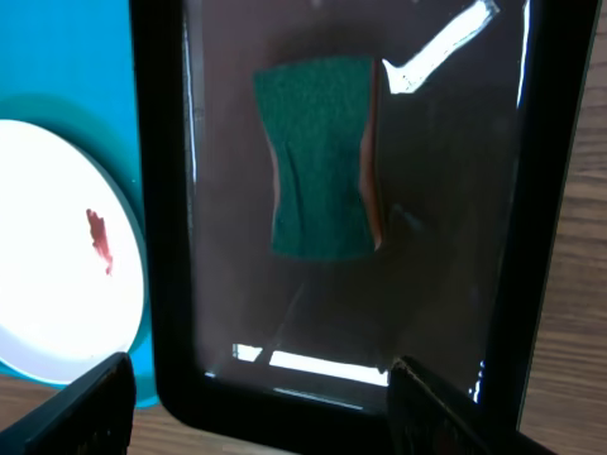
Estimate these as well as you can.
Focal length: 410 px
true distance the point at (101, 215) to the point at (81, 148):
4.5 centimetres
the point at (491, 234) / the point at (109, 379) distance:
18.9 centimetres
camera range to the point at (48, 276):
27.9 centimetres
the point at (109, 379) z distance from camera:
7.8 centimetres
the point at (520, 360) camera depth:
19.3 centimetres
